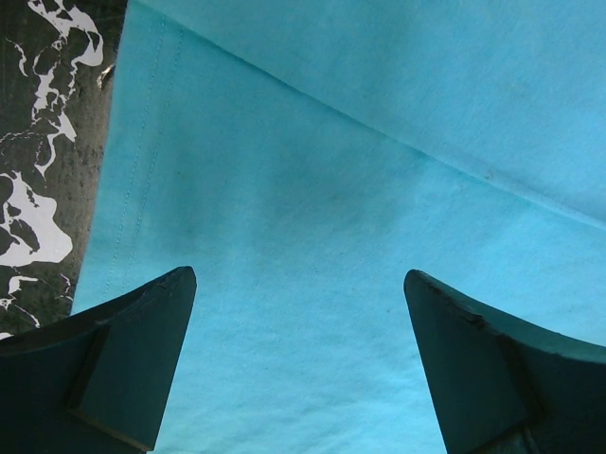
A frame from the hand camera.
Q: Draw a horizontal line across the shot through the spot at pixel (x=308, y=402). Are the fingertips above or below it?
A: above
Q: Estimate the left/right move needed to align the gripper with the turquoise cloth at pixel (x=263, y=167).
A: 0.015 meters left
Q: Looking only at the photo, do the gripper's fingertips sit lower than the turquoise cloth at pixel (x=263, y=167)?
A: yes
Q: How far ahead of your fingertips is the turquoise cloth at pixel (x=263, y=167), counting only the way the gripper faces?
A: 0.035 meters
